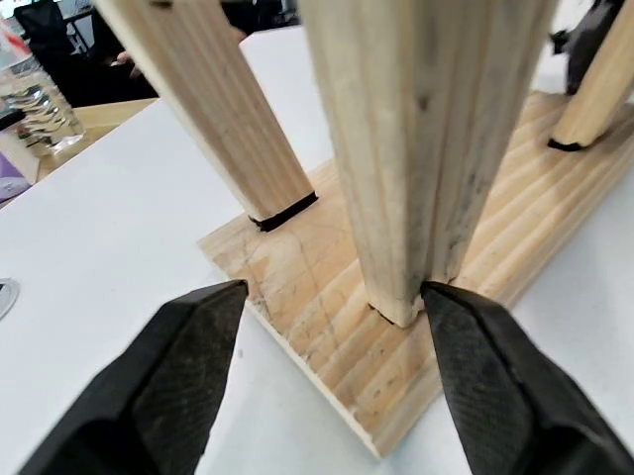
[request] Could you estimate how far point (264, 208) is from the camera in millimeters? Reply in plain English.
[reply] 159 mm.
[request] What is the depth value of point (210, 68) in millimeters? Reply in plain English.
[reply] Close to 109 mm.
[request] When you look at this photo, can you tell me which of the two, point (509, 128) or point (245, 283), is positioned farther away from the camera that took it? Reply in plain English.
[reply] Point (245, 283) lies farther out.
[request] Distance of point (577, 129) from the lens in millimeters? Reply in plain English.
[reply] Point (577, 129) sits about 168 mm away.
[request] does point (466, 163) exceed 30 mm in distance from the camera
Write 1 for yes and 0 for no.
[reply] 1
